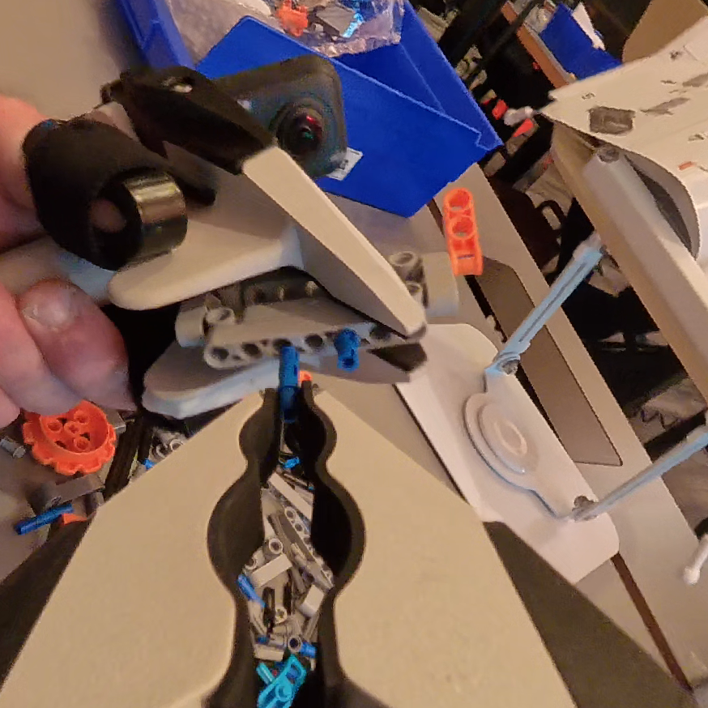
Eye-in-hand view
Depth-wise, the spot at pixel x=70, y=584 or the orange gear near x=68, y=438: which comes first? the spot at pixel x=70, y=584
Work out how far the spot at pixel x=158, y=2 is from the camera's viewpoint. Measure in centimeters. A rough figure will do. about 47 centimeters
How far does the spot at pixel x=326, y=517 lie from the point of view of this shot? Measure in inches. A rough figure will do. about 4 inches
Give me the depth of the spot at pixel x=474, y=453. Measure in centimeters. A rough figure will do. about 47 centimeters
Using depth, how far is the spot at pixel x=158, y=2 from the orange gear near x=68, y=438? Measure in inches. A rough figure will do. about 13 inches
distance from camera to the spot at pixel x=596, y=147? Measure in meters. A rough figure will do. about 0.46 meters
